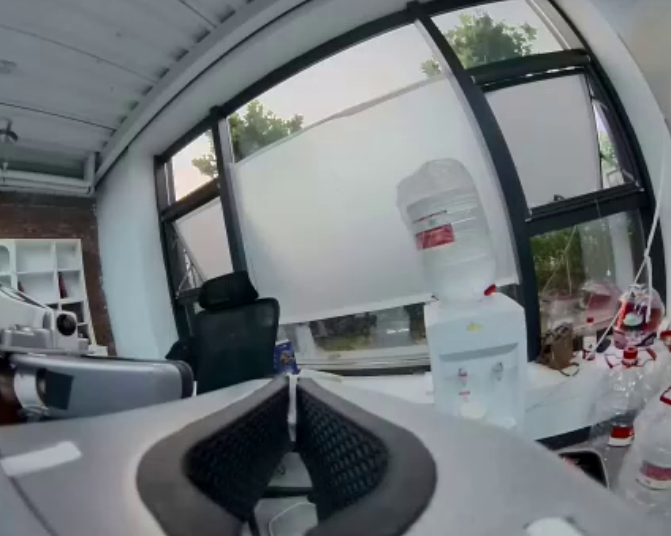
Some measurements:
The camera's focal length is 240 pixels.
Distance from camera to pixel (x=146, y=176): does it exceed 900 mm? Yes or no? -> yes
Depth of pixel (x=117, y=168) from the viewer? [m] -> 1.756 m
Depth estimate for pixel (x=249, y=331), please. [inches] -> 43.8 in
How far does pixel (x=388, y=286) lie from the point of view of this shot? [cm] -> 136.1 cm
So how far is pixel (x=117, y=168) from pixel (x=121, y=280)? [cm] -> 120.1 cm
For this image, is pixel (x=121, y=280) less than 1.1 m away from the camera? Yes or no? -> no
